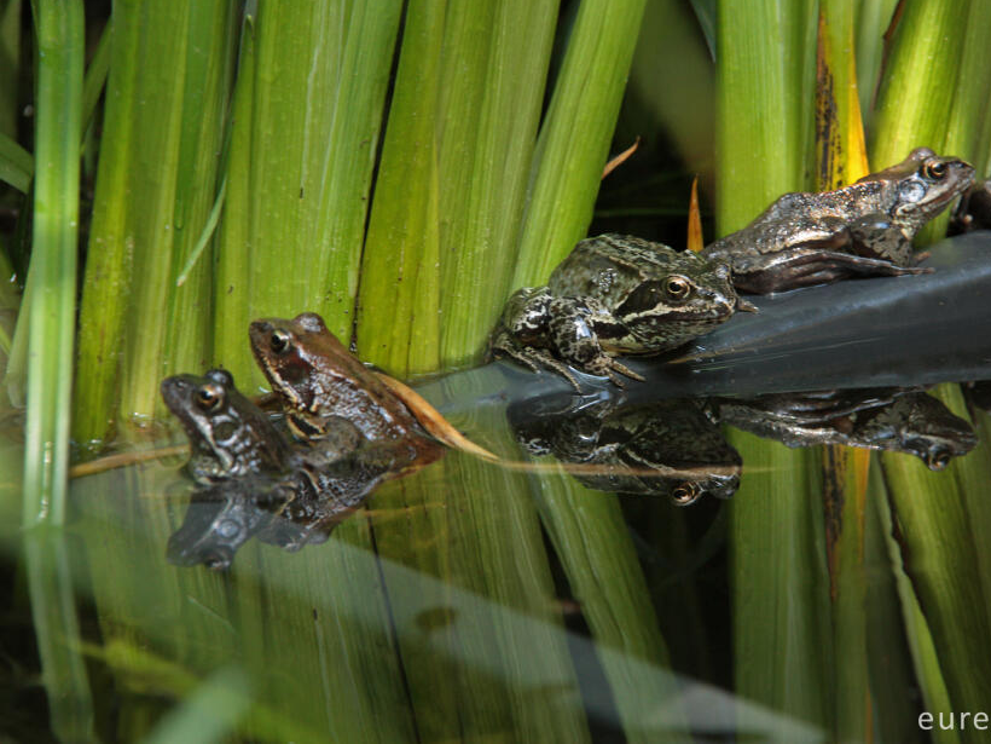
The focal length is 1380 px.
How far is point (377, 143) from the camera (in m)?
0.368
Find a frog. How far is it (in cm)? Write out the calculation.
Location: (845, 226)
Endpoints: (710, 259), (974, 174)
Span in the image = √((974 - 710)² + (259 - 174)²) = 277 px
Physical span ≈ 8.4 cm
Depth = focal length · physical span / span in the image = 1380 · 8.4 / 277 = 41.8 cm
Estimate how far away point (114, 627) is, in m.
0.258
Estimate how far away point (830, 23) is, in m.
0.407
